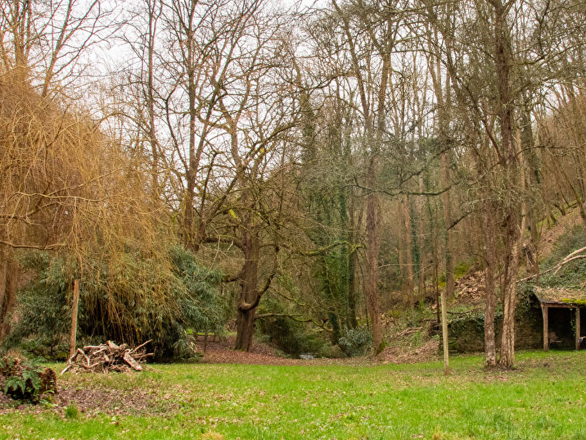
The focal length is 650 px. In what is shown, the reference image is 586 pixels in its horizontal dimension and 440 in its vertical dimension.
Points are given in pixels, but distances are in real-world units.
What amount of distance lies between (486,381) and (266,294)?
52.3 ft

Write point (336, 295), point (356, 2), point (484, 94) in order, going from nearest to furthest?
point (484, 94) → point (356, 2) → point (336, 295)

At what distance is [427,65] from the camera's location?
2816 centimetres

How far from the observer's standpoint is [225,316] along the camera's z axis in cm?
2530

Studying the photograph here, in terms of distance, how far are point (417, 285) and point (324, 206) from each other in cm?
682

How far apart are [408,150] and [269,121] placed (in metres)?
5.53

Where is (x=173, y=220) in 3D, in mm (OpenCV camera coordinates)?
(-3013, -21, 17596)

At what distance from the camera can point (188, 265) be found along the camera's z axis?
74.1 feet

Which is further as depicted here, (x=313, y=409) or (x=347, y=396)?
(x=347, y=396)

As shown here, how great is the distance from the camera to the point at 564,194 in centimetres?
3074

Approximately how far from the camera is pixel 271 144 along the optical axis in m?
25.0

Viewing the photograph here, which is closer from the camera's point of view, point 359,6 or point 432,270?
point 359,6

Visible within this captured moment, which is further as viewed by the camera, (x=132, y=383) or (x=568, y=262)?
(x=568, y=262)

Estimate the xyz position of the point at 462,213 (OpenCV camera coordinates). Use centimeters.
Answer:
(754, -30, 2821)

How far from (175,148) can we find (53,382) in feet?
46.6

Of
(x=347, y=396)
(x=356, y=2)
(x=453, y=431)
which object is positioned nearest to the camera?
(x=453, y=431)

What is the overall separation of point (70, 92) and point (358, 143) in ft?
44.1

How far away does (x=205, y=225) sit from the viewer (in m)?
25.2

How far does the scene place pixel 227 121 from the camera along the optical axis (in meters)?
24.6

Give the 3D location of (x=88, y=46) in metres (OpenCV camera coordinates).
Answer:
(-4.08, -3.56, 13.99)

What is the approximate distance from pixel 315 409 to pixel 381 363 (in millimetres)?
13401

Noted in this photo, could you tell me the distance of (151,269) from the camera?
670 inches

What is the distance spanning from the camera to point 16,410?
9160 mm
